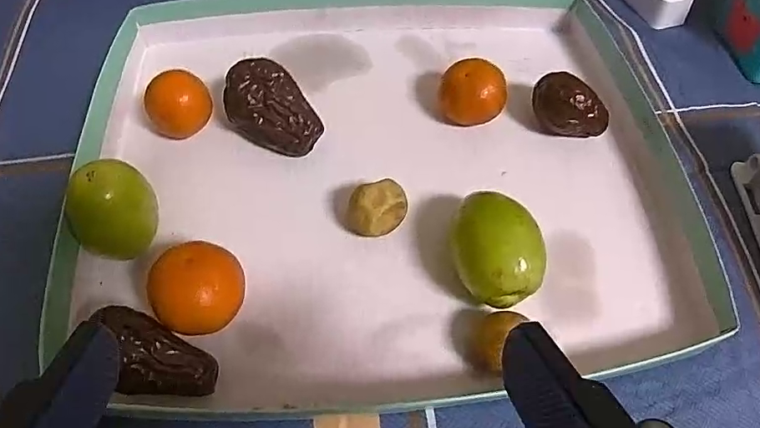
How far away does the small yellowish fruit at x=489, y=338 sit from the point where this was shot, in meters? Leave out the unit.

0.183

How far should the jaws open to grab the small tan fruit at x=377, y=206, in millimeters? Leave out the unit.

27

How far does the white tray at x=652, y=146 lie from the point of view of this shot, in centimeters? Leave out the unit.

22.7

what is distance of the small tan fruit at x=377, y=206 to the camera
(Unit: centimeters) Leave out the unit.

21.2

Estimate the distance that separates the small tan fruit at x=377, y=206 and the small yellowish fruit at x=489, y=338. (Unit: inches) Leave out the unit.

2.8

